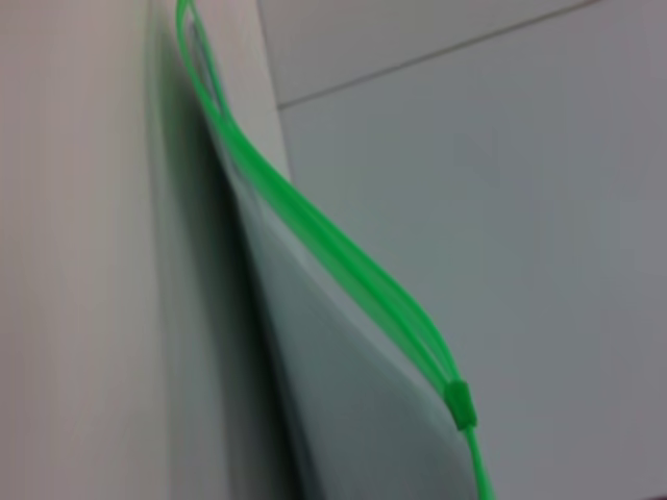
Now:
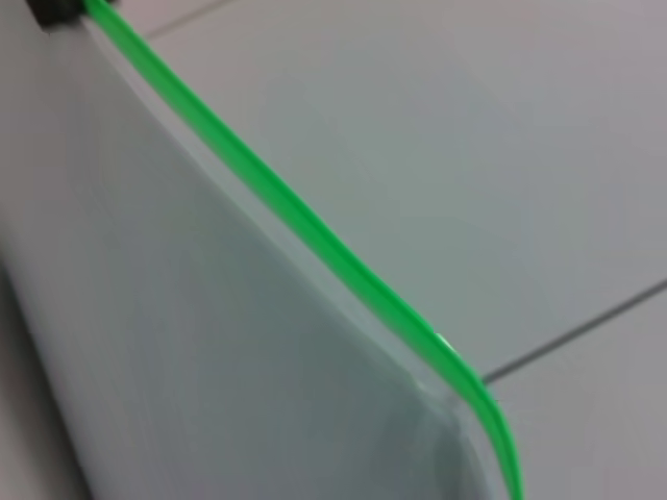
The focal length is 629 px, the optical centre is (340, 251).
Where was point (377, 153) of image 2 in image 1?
[614, 219]
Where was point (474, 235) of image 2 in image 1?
out of view
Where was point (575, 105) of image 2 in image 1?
out of view
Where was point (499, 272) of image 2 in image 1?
out of view
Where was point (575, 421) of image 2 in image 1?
out of view
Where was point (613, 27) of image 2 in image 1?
out of view
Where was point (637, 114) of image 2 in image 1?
out of view
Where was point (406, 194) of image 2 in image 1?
[640, 266]
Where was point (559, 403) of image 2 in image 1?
out of view
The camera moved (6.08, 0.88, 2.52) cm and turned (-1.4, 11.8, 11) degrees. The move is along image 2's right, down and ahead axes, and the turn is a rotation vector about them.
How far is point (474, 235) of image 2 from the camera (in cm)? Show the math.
In image 1: out of view, so can't triangulate
Depth ≈ 41.3 cm
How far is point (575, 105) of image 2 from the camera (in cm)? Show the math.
In image 1: out of view, so can't triangulate
Depth ≈ 43.8 cm
